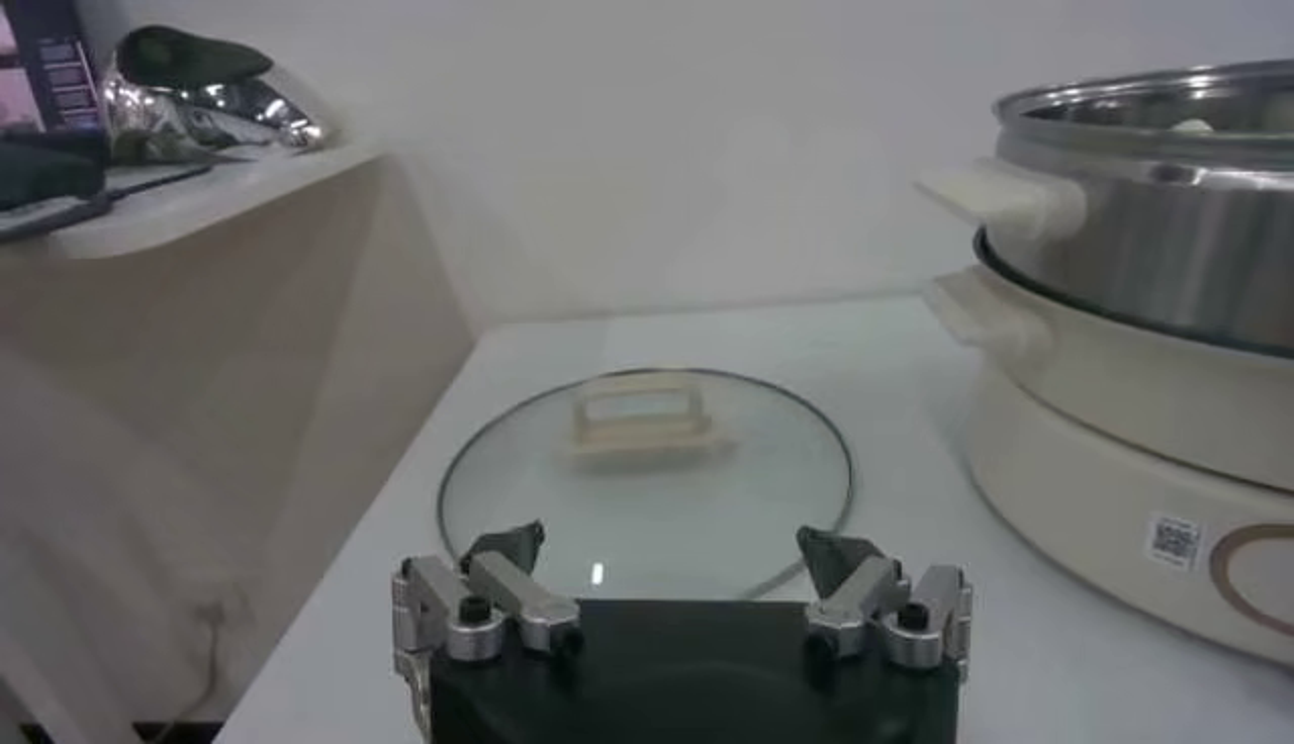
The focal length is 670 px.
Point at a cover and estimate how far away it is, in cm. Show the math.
Pixel: (648, 476)
Endpoints: (441, 483), (850, 483)
Span in pixels = 850 - 441 = 409 px
Actual span ≈ 27.9 cm
Depth = focal length * actual span / span in pixels = 670 * 27.9 / 409 = 45.7 cm
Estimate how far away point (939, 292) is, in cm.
36.5
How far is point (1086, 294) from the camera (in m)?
0.283
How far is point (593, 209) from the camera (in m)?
0.674
